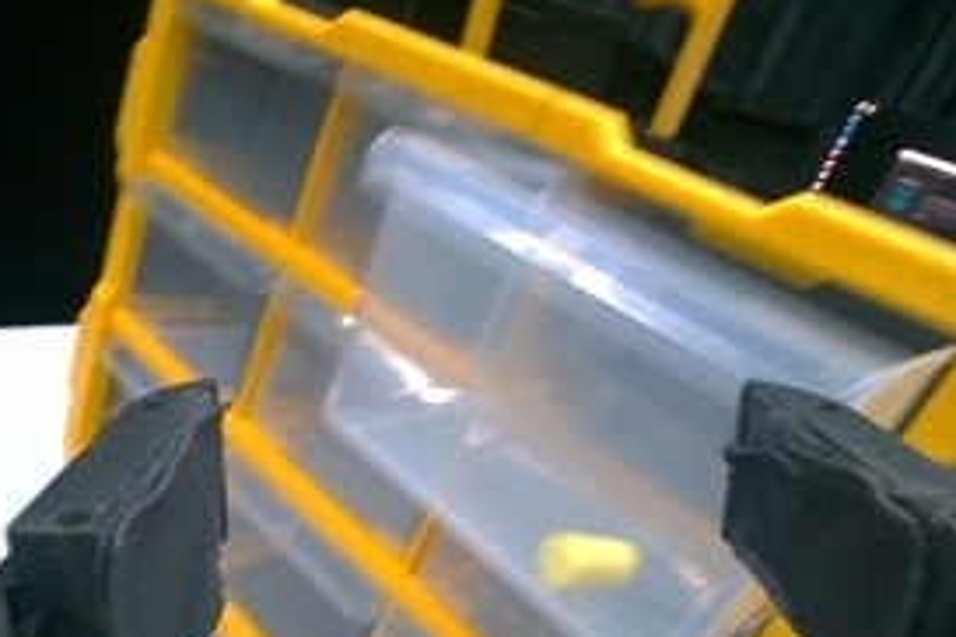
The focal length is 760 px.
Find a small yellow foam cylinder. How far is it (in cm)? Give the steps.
Pixel: (579, 561)
Opposite edges: (541, 560), (639, 560)
Size in pixels = 639 - 541 = 98 px
Physical size ≈ 2.2 cm
Distance = focal length × physical size / size in pixels = 760 × 2.2 / 98 = 17.1 cm
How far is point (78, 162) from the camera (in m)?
1.084
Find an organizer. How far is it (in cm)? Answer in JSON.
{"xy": [481, 306], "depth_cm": 18.1}
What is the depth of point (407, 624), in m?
0.315
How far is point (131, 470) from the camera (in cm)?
7.6
